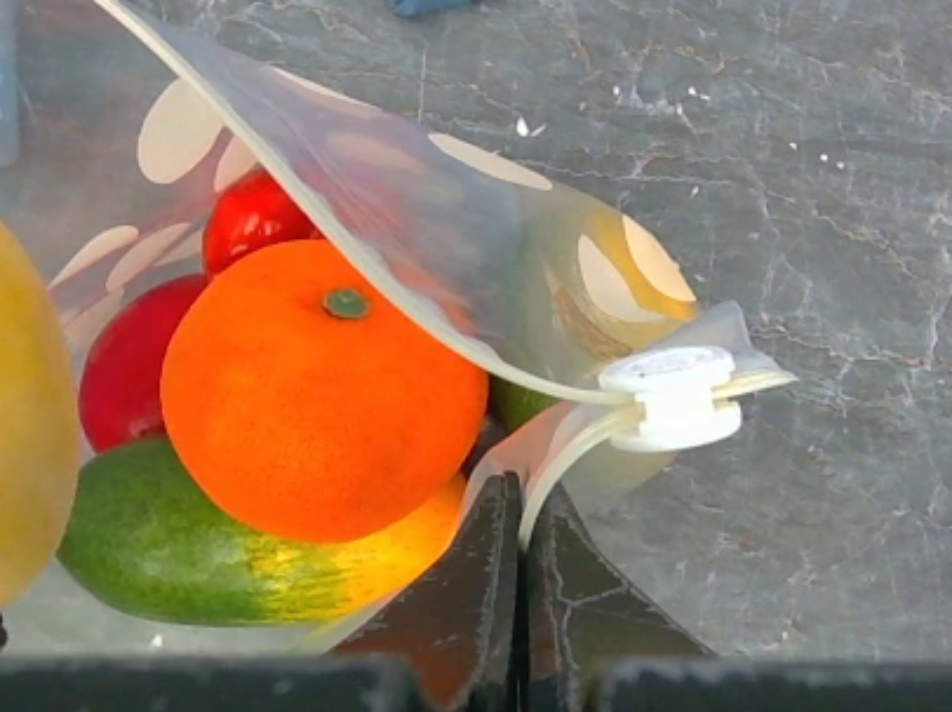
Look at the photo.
Would the claim 'the orange fruit located at 313,393 sits to the left of the white zipper slider located at 682,393 from the camera's view' be a mistake?
no
Which is nearer the left edge of the frame, the green-yellow fruit located at 172,548 or the white zipper slider located at 682,393?
the green-yellow fruit
In the picture, is moving to the orange fruit located at 313,393 from the centre a move away from or towards the right edge?
away from
If a flash went off at the camera, which object would its light reach first, the orange fruit located at 313,393 or the white zipper slider located at 682,393?
the white zipper slider
